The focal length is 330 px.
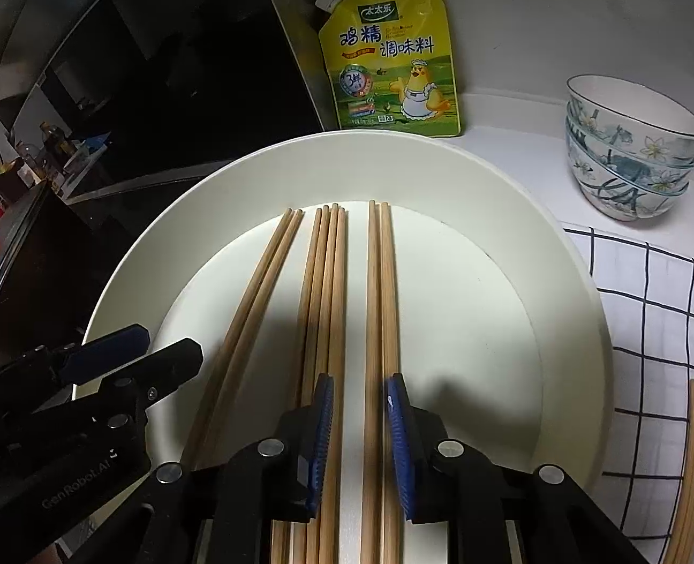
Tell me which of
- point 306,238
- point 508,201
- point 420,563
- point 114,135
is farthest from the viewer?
point 114,135

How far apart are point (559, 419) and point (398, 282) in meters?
0.118

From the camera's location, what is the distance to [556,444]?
107mm

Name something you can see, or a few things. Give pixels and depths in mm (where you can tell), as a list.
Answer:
- white plate [561, 320]: 125 mm
- checked cloth [679, 320]

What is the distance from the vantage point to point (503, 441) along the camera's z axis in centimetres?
13.1

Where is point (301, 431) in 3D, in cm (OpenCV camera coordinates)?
(-1.3, 4.3, 8.8)

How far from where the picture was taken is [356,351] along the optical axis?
17.6cm

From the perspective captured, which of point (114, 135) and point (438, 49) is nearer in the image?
point (438, 49)

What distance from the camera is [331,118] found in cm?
31.1

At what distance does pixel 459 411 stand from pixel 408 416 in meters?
0.067

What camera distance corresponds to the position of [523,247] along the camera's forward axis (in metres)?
0.150

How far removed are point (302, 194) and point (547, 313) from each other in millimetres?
183

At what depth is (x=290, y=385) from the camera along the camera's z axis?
17.3 centimetres

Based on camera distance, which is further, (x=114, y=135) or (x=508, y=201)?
(x=114, y=135)

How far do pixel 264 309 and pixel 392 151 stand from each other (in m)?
0.129

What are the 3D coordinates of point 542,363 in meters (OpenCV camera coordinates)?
(0.100, 0.040, 0.144)

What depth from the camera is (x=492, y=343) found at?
159mm

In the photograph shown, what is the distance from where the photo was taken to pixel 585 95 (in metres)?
0.174
